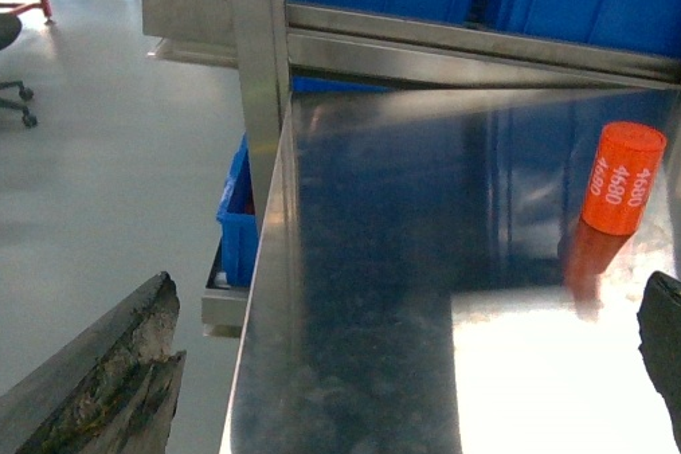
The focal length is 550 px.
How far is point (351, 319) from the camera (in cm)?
36.5
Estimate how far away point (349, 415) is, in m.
0.301
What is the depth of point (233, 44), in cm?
73.5
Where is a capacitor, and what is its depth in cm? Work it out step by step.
Pixel: (622, 179)
Edges: (602, 232), (638, 124)
Apparent span = sqrt((638 - 602)**2 + (232 - 124)**2) = 114 px
True span ~ 9.3 cm
Distance = focal length * true span / apparent span = 550 * 9.3 / 114 = 44.9 cm
